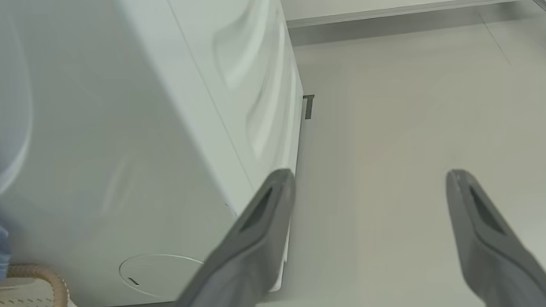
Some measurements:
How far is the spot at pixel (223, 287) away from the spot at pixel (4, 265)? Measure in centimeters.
44.4 centimeters
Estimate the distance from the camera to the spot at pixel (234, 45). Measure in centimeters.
45.2 centimeters
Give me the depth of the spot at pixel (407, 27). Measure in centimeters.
104.7 centimeters
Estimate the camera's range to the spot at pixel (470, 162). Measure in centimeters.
60.0 centimeters
